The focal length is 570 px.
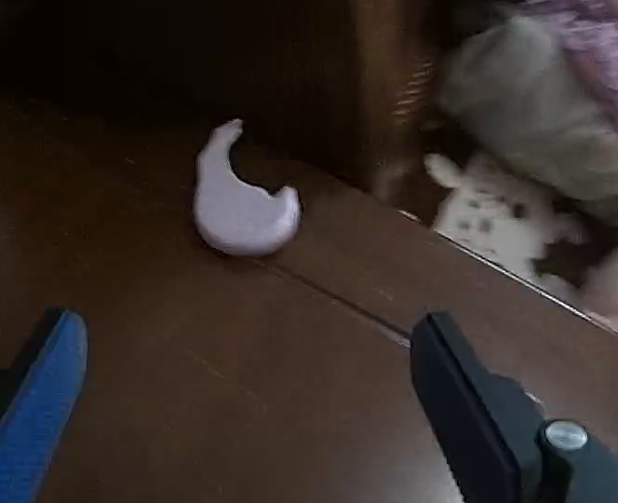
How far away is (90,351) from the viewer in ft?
0.621

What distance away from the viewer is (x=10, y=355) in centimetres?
17.8

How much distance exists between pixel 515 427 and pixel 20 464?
74 millimetres

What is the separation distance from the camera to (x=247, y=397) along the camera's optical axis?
0.198 meters

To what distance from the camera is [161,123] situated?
0.261 m

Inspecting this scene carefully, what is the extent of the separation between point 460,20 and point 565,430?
347 millimetres

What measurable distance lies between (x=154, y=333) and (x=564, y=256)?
0.307m

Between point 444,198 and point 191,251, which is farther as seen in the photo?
point 444,198

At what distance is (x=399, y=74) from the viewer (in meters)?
0.294

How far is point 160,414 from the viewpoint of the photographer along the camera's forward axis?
185 millimetres

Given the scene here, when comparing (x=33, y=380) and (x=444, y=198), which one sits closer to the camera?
(x=33, y=380)

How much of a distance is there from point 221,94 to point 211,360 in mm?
138

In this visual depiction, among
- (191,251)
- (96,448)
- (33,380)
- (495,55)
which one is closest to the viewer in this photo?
(33,380)

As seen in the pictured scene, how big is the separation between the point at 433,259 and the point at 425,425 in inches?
3.21

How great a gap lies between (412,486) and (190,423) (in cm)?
8.3

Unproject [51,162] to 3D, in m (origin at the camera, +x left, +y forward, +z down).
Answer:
(0.112, 0.228, -0.037)

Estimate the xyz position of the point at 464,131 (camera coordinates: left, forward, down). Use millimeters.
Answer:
(-122, 425, -89)

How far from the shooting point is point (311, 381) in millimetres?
209

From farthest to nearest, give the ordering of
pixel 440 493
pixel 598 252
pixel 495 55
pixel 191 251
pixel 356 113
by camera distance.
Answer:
pixel 598 252 → pixel 495 55 → pixel 356 113 → pixel 191 251 → pixel 440 493

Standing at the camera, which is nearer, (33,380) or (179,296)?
(33,380)

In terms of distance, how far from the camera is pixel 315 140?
27.4cm

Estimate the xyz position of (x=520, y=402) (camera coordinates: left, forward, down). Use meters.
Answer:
(-0.034, 0.085, 0.025)

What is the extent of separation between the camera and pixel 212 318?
21.2cm
